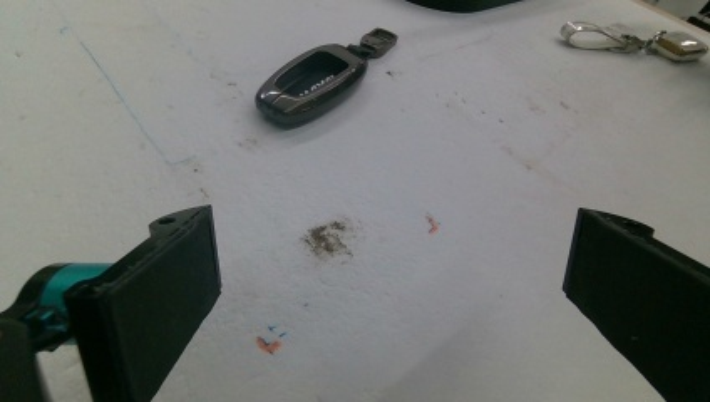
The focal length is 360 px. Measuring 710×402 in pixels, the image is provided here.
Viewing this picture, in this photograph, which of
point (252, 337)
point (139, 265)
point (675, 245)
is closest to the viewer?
point (139, 265)

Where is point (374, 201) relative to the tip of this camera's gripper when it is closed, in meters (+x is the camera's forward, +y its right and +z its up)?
(0.079, 0.000, 0.007)

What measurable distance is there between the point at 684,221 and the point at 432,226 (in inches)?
6.89

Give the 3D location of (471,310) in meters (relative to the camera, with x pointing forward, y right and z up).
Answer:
(0.163, 0.052, -0.049)

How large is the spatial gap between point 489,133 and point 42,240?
251 millimetres

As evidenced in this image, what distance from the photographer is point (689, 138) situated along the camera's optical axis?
0.30 meters

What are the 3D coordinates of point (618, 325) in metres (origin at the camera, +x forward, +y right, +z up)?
(0.079, 0.058, -0.027)

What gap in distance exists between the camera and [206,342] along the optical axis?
0.13 meters

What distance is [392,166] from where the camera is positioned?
21.2 cm

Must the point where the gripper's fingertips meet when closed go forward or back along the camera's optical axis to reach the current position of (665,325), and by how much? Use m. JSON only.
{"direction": "back", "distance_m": 0.046}

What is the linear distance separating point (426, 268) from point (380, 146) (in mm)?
83

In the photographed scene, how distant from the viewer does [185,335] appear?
0.08 meters

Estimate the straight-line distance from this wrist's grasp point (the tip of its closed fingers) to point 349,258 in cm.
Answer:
5.9

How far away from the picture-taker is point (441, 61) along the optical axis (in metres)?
0.30

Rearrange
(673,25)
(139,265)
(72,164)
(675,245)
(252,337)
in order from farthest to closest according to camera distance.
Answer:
(673,25) > (675,245) > (72,164) > (252,337) > (139,265)

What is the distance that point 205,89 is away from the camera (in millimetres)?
224

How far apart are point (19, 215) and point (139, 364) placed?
140 millimetres

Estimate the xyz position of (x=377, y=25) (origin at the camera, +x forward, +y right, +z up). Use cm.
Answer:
(32.1, 2.0, 15.5)

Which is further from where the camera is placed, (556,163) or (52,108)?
(556,163)

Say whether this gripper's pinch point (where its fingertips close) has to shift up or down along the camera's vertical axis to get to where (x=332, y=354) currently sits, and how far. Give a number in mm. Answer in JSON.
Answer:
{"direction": "down", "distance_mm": 52}

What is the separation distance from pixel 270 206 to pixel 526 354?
0.13 m

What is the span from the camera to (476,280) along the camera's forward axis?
0.17 metres

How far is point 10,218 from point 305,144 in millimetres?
135

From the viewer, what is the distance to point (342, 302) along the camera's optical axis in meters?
0.15

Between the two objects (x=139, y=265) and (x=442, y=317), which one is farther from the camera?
(x=442, y=317)

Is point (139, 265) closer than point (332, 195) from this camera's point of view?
Yes

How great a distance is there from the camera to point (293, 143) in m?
0.21
